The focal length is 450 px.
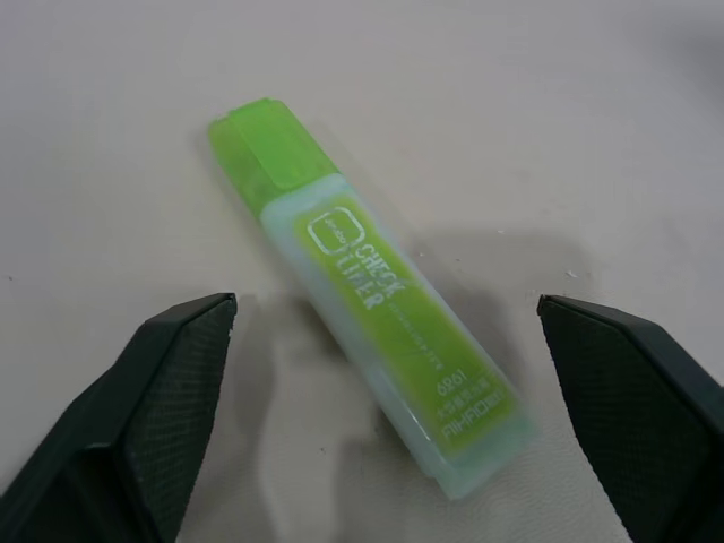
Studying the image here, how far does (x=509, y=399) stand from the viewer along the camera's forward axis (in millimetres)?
89

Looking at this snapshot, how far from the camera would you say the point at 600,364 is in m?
0.078

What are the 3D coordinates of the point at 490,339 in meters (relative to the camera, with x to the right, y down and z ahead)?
(0.032, 0.017, 0.111)

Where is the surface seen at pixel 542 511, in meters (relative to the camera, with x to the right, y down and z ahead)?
(0.038, 0.051, 0.093)

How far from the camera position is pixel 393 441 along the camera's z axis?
9.8 centimetres

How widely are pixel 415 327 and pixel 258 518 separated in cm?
5.0

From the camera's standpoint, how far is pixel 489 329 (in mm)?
112

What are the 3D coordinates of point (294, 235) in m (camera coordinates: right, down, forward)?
(-0.015, -0.009, 0.103)

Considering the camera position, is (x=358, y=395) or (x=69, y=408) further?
(x=358, y=395)

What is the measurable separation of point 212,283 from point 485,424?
72mm

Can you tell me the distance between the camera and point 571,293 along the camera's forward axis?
11.8cm

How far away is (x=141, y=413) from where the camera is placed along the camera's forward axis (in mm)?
60

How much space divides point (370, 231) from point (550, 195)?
60 mm

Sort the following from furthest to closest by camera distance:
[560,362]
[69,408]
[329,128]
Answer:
[329,128], [560,362], [69,408]

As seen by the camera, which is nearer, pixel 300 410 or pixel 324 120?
pixel 300 410

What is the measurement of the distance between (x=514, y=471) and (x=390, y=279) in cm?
5.0

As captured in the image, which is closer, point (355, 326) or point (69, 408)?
point (69, 408)

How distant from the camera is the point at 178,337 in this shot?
0.234ft

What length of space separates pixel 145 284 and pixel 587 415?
102 millimetres

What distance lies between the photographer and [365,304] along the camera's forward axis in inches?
3.75

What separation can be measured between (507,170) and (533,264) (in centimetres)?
3.0

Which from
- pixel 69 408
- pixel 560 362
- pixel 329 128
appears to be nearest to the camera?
pixel 69 408

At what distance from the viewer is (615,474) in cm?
7.4
